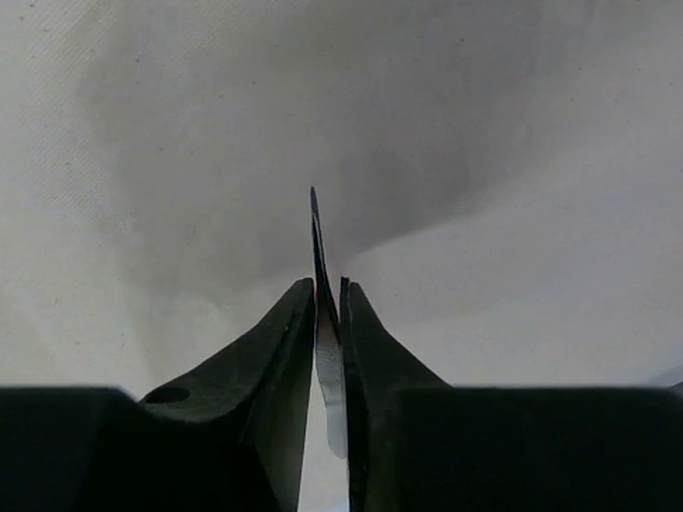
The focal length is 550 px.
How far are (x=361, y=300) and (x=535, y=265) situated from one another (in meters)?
0.082

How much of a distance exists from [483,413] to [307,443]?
0.629 feet

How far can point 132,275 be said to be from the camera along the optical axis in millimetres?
147

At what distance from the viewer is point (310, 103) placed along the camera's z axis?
0.130 m

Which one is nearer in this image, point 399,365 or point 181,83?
point 399,365

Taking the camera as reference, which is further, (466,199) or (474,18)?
(466,199)

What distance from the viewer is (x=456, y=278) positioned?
179 millimetres

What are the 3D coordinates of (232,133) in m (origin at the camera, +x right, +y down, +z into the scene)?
(-0.026, -0.029, 0.130)

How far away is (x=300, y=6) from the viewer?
0.379 feet

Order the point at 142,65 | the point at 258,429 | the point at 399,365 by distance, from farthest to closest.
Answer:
the point at 142,65 → the point at 399,365 → the point at 258,429

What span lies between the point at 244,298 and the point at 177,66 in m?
0.070

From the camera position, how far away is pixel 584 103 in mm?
149

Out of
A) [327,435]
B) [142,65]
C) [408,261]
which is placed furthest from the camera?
[327,435]

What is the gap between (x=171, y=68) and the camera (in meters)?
0.117

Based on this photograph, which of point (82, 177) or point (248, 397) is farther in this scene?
point (82, 177)

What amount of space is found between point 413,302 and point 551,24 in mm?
91

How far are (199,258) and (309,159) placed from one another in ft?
0.133

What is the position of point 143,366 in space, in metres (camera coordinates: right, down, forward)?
(-0.060, 0.033, 0.169)

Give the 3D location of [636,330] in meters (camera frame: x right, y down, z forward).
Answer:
(0.120, 0.030, 0.225)

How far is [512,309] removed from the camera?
0.196m

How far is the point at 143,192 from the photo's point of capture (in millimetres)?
133

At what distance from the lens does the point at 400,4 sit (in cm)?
12.1
